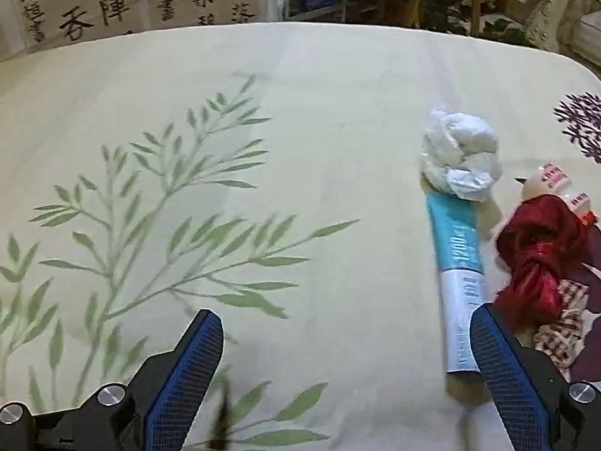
How broad is the white tissue (inches)?
Answer: The real-world width of the white tissue is close to 1.5 inches.
Work out how far the white tissue is from the camera's viewpoint. (Unit: inches)
Answer: From the viewpoint of this photo, the white tissue is 7.0 inches away.
